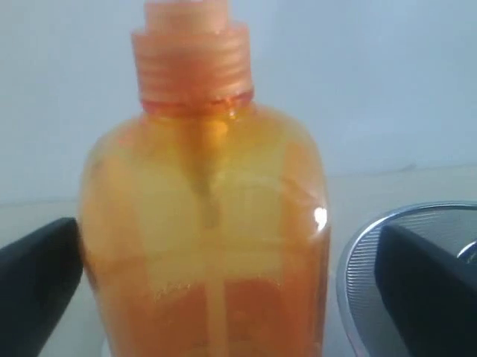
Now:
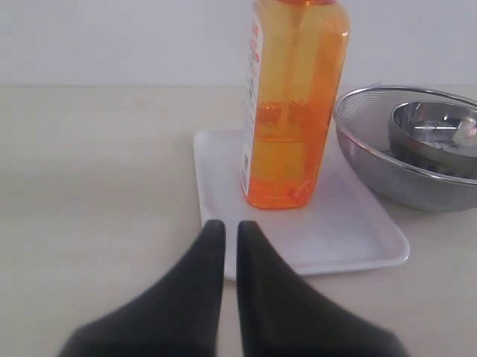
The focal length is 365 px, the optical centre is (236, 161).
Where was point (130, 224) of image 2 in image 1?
out of view
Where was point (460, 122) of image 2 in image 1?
out of view
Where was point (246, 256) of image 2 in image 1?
on the gripper
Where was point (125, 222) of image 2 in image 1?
out of view
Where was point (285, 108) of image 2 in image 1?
out of view
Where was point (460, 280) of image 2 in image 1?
out of view
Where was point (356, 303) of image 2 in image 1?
out of view
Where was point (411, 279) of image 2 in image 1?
out of view
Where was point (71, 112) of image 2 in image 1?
out of view
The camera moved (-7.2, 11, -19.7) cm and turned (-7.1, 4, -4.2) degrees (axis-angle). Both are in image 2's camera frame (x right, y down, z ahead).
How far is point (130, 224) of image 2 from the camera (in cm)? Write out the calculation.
Match in image 1: out of view, so can't triangulate
Estimated depth ≈ 37.4 cm
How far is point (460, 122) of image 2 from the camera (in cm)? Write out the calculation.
Match in image 1: out of view, so can't triangulate
Estimated depth ≈ 46.5 cm
